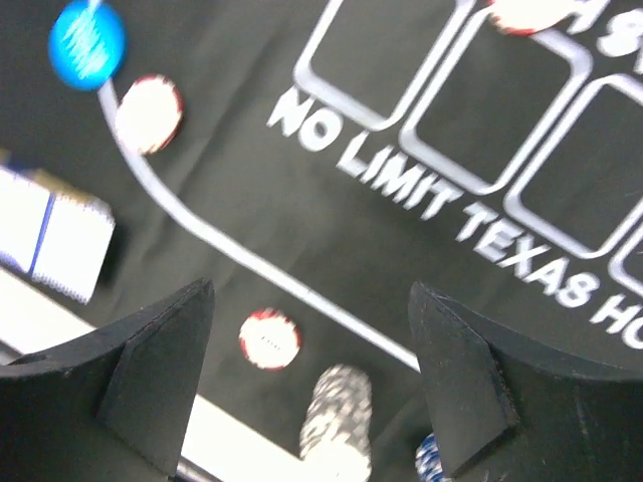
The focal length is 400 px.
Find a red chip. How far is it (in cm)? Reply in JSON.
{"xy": [270, 338], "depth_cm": 29.6}
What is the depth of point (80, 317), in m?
0.323
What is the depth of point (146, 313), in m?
0.105
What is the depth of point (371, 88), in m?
0.248
